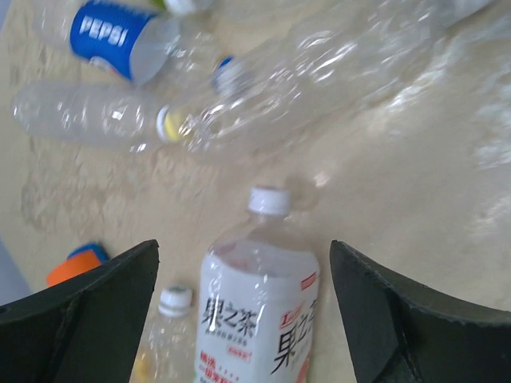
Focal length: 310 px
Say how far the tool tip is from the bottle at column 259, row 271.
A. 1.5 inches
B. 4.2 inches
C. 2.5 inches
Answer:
C
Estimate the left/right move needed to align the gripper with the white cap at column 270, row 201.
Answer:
right by 0.6 inches
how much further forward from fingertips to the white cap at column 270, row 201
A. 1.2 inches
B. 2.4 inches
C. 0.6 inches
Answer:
B
